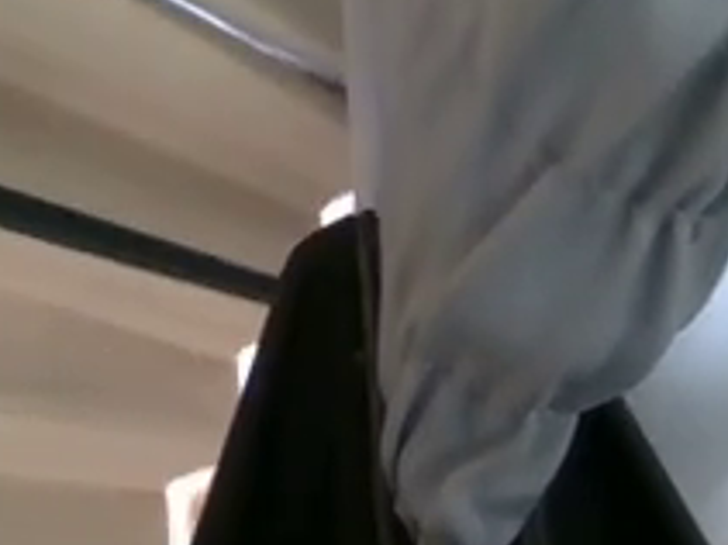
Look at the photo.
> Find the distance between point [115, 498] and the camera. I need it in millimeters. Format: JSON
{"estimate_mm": 1146}
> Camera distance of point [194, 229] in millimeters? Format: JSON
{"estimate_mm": 1009}
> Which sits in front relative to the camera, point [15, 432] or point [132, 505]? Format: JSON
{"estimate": "point [15, 432]"}
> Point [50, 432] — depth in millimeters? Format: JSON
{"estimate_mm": 1013}
